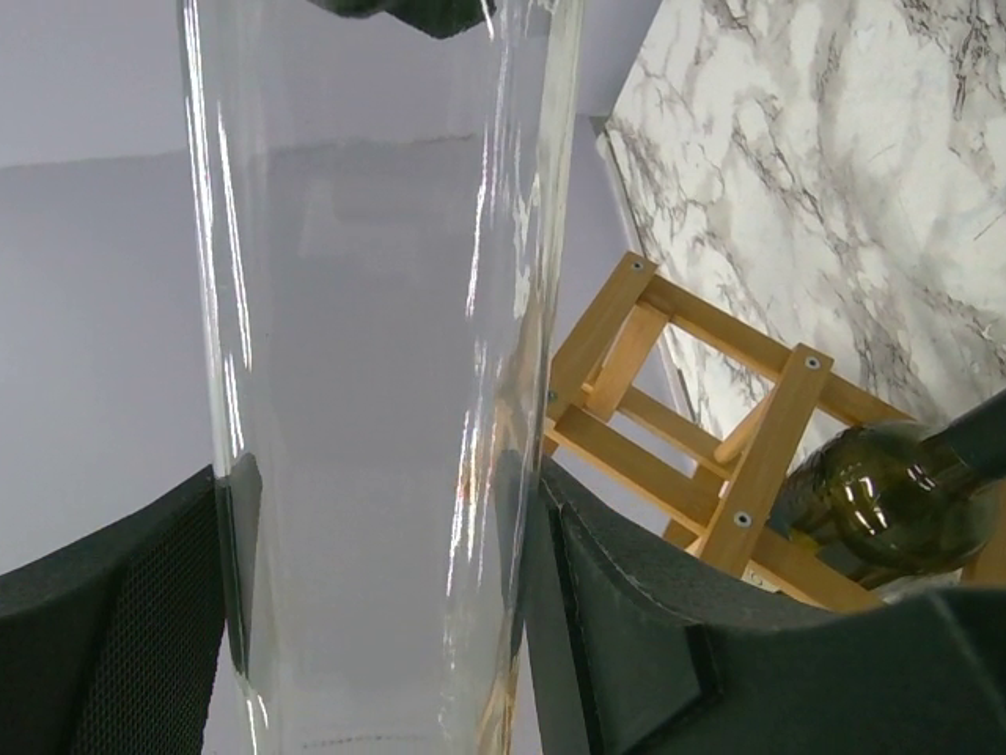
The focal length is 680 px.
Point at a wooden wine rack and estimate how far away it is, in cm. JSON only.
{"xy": [714, 502], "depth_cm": 31.9}
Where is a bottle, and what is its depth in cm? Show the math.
Pixel: (885, 502)
Edges: (916, 423), (967, 561)
Size in pixels = sqrt((967 - 916)**2 + (561 - 423)**2) = 147 px
Real size ~ 6.1 cm
Distance from the camera = focal length * real size / size in pixels = 680 * 6.1 / 147 = 28.2 cm
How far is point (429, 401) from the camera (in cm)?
11.1
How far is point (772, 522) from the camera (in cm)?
33.6
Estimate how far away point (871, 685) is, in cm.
4.3
